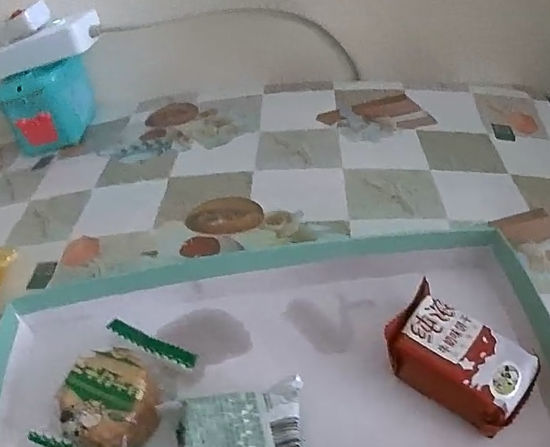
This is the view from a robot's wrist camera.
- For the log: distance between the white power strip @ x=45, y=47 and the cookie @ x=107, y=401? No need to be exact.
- 33 cm
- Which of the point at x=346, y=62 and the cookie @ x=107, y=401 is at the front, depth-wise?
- the cookie @ x=107, y=401
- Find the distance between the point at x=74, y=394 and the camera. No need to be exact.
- 20 cm
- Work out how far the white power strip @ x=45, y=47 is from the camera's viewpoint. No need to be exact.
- 37 cm
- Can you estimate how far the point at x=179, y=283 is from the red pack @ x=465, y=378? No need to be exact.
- 16 cm
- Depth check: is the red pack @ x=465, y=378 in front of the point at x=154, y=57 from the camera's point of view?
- yes
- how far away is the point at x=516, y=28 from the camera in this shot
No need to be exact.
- 41 cm
